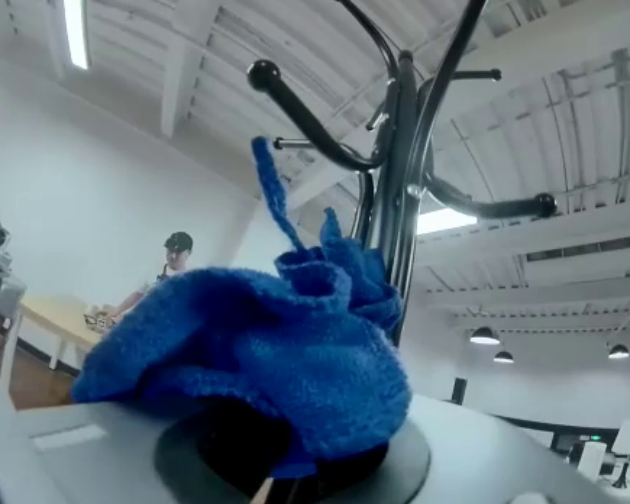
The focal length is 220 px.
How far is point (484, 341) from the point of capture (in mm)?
2930

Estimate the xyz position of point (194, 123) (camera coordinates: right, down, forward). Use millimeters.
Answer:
(-1408, -1554, 2197)

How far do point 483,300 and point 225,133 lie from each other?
4.82 metres

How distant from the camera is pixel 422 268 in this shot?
3.66m

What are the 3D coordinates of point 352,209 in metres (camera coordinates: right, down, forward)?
(0.496, -0.562, 2.843)

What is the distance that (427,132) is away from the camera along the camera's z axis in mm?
159

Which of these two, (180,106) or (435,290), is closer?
(180,106)

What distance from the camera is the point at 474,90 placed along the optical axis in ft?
3.00

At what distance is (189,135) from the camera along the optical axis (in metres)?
2.18

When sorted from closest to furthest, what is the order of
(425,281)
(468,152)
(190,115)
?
(468,152) < (190,115) < (425,281)

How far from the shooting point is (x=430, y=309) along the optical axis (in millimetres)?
4521

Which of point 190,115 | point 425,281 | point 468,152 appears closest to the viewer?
point 468,152

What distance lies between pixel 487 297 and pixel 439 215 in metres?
3.02

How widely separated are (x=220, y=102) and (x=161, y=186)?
3.600 feet

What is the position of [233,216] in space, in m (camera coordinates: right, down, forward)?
(-0.954, -0.427, 2.468)

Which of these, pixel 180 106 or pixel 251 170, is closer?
pixel 180 106

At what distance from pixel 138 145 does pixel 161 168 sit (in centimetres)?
40.5

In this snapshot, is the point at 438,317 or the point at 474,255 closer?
the point at 474,255

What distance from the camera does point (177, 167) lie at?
2.14 meters

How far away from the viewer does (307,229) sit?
3011 mm

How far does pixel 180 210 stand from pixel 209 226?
1.209 ft

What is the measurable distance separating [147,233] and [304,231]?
76.16 inches

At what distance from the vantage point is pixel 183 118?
6.633ft
